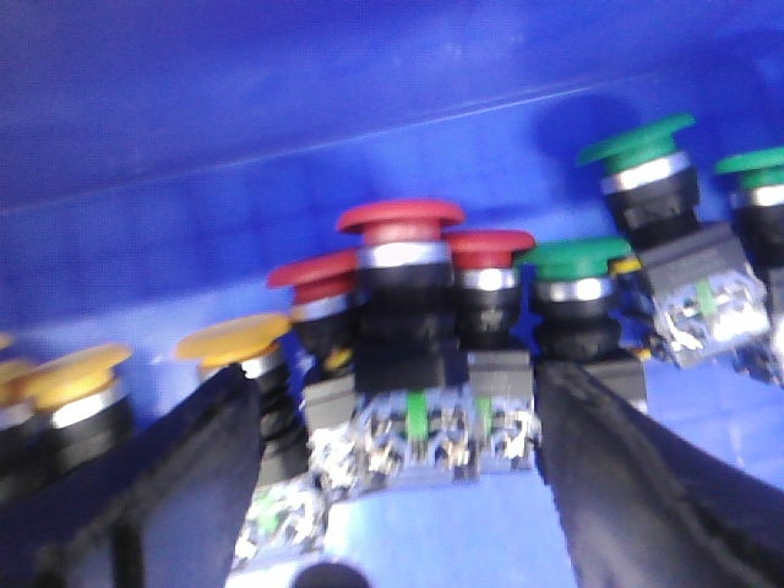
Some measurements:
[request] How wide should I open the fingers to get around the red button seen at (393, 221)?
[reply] 1.2 cm.
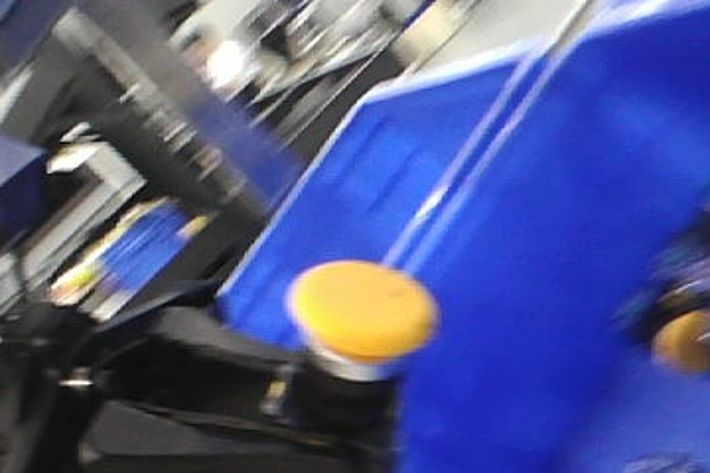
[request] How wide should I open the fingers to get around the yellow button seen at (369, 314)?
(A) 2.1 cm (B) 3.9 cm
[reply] (B)
